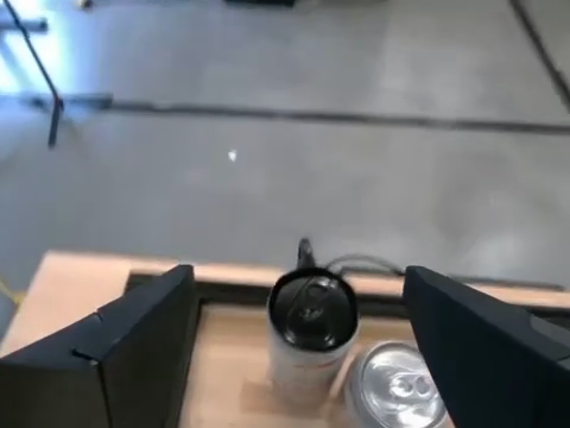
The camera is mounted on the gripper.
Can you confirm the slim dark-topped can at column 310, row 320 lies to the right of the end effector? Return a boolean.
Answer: True
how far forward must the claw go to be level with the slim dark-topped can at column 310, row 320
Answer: 0.090 meters.
